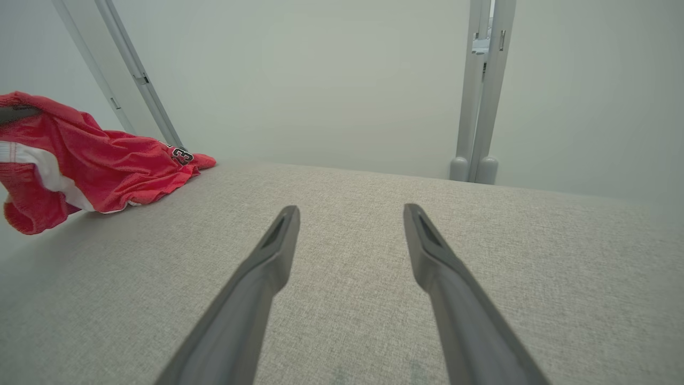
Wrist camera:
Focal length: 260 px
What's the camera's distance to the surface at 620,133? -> About 18.6 inches.
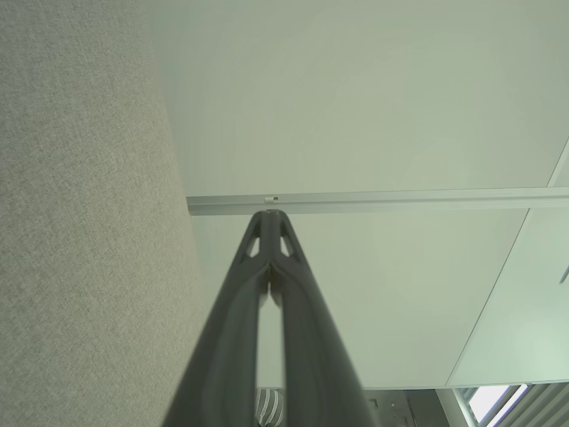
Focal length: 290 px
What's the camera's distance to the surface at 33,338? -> About 5.6 inches.
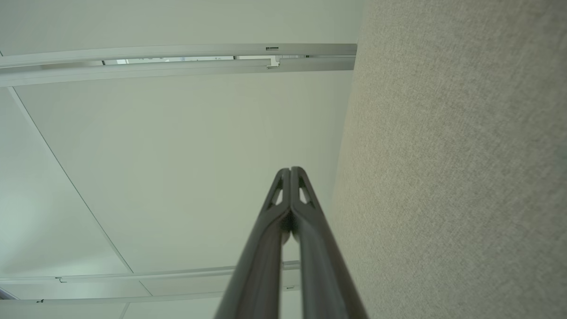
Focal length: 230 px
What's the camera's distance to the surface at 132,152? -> About 23.5 inches.
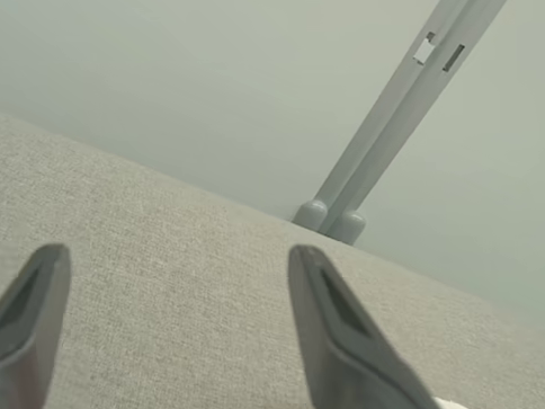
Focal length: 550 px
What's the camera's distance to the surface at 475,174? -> About 31.7 inches.
